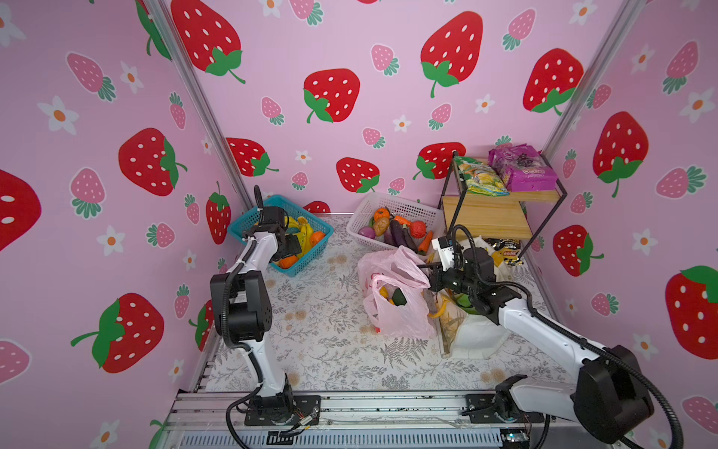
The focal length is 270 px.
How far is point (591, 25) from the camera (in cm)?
74.6
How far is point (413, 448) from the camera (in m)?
0.706
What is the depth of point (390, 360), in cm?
84.6
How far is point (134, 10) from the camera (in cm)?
65.4
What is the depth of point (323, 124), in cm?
95.6
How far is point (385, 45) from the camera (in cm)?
79.0
